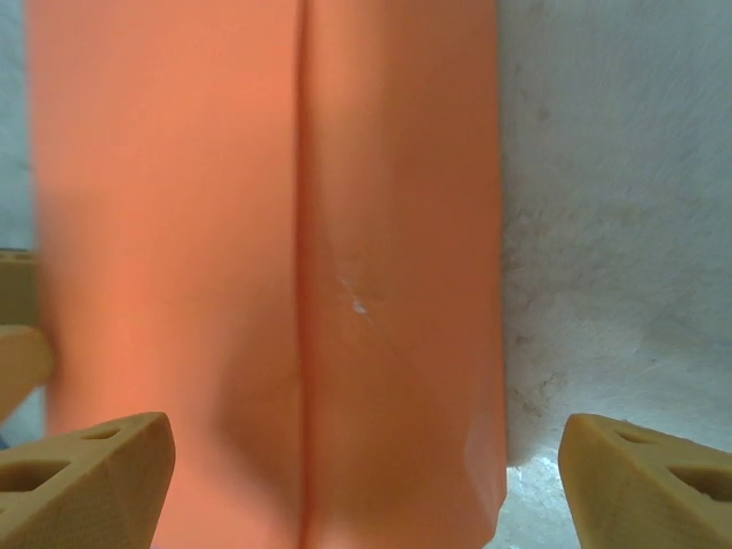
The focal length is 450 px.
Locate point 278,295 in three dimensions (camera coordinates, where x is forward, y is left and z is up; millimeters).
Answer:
(99, 19, -5)

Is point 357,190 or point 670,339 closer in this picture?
point 357,190

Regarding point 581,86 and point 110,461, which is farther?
point 581,86

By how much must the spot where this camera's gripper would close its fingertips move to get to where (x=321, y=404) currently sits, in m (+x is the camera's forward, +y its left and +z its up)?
(0.003, 0.010, 0.005)

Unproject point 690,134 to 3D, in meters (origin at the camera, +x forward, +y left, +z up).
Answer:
(0.112, -0.082, 0.034)

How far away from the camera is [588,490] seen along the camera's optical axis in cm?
8.3

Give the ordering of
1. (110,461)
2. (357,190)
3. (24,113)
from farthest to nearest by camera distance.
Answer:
(24,113) → (357,190) → (110,461)

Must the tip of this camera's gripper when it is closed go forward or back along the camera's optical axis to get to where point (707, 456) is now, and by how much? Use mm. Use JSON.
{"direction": "back", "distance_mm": 21}

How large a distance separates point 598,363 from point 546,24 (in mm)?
98

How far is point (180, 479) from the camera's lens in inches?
4.64

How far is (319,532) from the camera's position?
9.9 cm

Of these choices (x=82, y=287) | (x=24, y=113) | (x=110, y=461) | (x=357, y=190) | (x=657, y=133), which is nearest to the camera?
(x=110, y=461)

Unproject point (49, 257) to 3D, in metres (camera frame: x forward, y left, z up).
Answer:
(0.148, 0.104, 0.005)

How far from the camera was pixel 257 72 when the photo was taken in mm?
100

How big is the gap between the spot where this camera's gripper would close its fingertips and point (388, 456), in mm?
9

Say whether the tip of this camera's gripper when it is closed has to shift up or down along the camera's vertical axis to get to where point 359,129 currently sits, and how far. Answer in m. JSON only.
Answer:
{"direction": "up", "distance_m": 0.063}

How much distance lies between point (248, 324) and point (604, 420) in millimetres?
77

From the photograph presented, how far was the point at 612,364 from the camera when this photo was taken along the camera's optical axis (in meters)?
0.12

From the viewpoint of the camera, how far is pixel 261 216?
0.331 feet

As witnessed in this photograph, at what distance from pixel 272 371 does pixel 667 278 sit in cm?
10.2

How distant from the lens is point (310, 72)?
0.09 metres

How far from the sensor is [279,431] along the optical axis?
10.0 cm

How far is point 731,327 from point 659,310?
1.5cm

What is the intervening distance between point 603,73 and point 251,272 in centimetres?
10.7

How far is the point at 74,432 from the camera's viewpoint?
0.08 meters

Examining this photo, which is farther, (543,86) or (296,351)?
(543,86)

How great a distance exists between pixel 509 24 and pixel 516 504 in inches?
5.83
